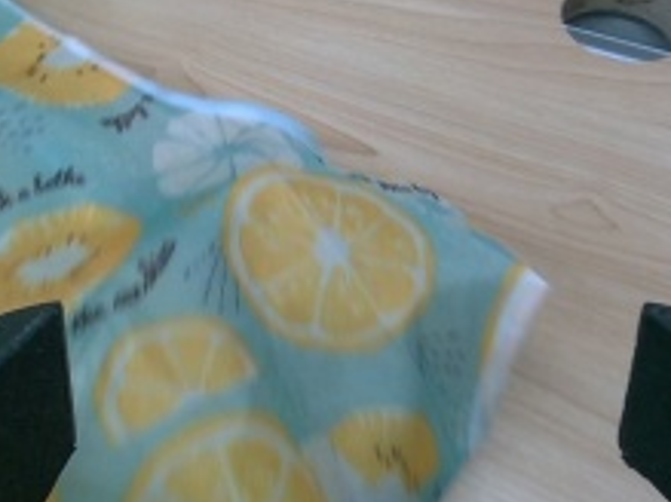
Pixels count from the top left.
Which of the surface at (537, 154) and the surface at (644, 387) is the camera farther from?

the surface at (537, 154)

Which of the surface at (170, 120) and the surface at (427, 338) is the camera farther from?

the surface at (170, 120)

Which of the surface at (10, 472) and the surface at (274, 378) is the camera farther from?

the surface at (274, 378)

